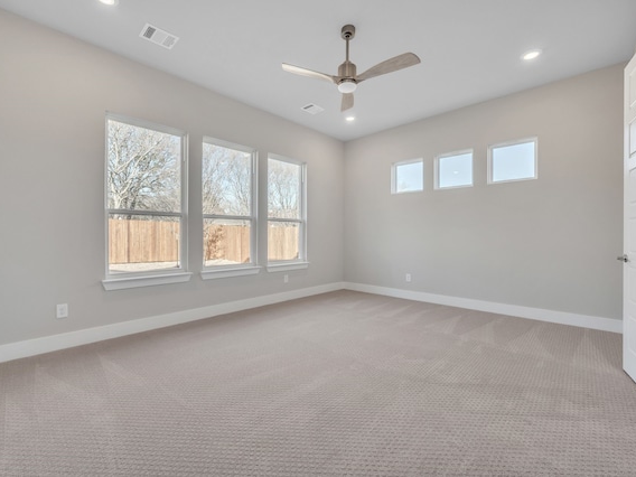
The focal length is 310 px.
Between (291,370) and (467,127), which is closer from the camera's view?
(291,370)

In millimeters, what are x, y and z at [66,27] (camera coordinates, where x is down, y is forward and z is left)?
(-1947, 2782, 2320)

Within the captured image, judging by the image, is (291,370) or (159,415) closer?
(159,415)

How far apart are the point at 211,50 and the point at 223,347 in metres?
3.02

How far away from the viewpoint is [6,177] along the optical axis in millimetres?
2575

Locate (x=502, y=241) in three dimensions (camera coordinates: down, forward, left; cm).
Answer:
(4, 436, -254)

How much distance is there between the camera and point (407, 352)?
297 cm

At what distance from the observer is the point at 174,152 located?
12.2 ft

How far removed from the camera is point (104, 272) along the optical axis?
10.3ft

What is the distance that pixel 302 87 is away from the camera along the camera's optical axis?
3939 millimetres

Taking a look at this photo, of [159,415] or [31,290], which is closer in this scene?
[159,415]

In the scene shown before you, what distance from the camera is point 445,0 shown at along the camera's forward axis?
8.30 ft

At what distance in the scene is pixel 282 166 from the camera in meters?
5.18

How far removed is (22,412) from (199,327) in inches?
70.4

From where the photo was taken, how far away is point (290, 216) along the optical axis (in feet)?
17.5

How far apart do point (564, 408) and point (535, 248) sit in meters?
2.58

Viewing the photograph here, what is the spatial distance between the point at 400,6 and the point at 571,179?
295 centimetres

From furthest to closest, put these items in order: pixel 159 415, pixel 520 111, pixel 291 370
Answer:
1. pixel 520 111
2. pixel 291 370
3. pixel 159 415

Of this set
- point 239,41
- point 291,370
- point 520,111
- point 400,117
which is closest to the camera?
point 291,370

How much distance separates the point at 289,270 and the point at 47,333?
3.13 m

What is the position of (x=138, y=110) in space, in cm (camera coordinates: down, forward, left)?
(-142, 337, 200)

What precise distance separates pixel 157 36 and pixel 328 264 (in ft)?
14.0

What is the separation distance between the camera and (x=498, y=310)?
14.4 ft
